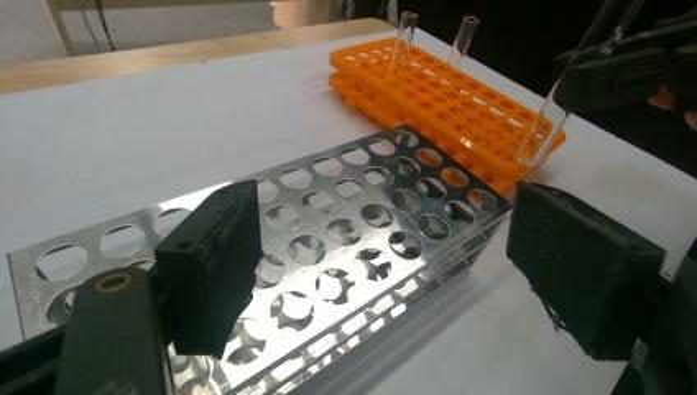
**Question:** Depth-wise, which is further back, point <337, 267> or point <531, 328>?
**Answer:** It's point <531, 328>.

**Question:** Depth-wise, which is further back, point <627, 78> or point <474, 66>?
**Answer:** It's point <474, 66>.

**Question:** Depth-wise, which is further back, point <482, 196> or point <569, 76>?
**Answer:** It's point <482, 196>.

